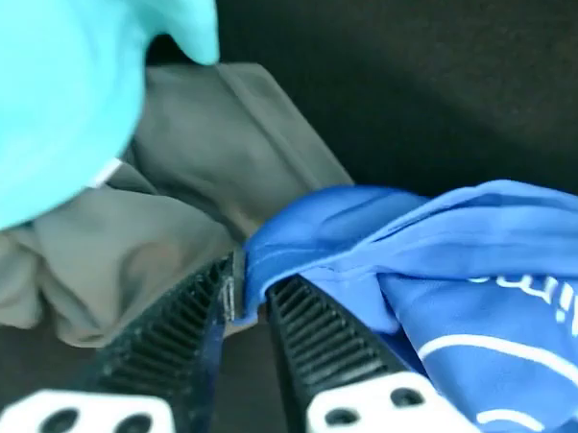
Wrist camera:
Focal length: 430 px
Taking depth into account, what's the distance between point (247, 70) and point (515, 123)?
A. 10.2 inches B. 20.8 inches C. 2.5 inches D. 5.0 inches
D. 5.0 inches

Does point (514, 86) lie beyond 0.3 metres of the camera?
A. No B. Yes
A. No

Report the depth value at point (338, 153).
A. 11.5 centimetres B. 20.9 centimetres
B. 20.9 centimetres

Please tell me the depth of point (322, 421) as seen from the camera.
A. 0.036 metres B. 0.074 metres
B. 0.074 metres

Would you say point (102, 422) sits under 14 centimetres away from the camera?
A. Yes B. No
A. Yes

